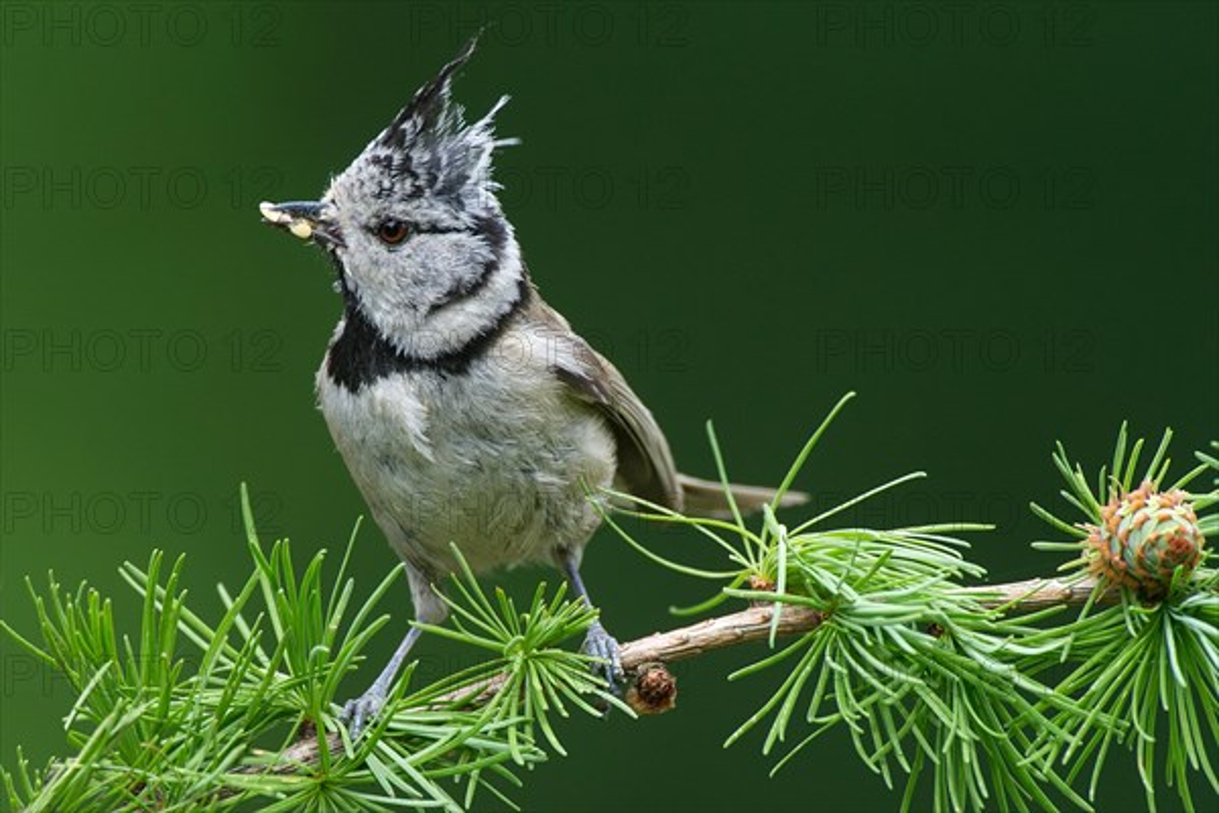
Q1. Wider than 84 mm? I mean the bird at pixel (x=468, y=377). Format: JSON
A1. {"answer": false}

